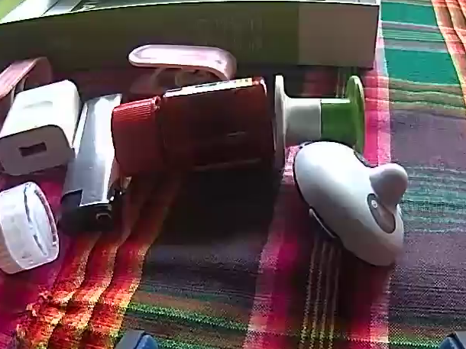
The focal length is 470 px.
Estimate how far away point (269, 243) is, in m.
0.149
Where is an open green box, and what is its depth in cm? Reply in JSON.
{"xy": [176, 27], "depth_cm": 21.1}
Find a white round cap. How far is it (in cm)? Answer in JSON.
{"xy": [23, 226], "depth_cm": 12.7}
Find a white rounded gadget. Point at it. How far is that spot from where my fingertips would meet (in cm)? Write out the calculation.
Where the fingertips would meet: pixel (298, 347), depth ≈ 12.9 cm
White rounded gadget: pixel (359, 203), depth ≈ 12.6 cm
Forward = object depth - fingertip depth = 12.6 - 12.9 = -0.3 cm
Right of the fingertips ≈ 1.7 cm
Down from the fingertips ≈ -4.1 cm
Straight-line distance = sqrt(forward^2 + right^2 + down^2) = sqrt((-0.3)^2 + 1.7^2 + (-4.1)^2) = 4.4 cm
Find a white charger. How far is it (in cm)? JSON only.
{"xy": [38, 127], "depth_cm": 16.3}
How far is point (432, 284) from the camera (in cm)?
13.6
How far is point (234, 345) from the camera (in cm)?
12.4
